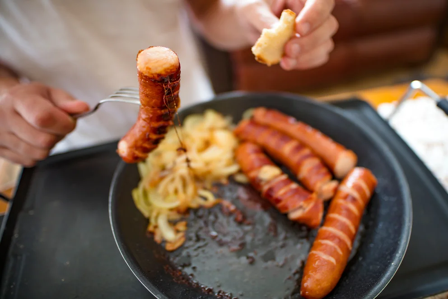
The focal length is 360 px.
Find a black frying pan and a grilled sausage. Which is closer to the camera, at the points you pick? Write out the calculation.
Black frying pan: pixel (269, 230), depth ≈ 35.7 cm
Grilled sausage: pixel (153, 102), depth ≈ 27.9 cm
Depths: 27.9 < 35.7
Answer: grilled sausage
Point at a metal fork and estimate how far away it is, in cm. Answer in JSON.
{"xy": [114, 97], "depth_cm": 30.6}
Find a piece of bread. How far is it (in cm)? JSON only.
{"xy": [275, 40], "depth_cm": 30.1}
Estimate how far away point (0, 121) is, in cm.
33.8
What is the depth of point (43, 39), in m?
0.40
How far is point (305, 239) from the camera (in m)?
0.35
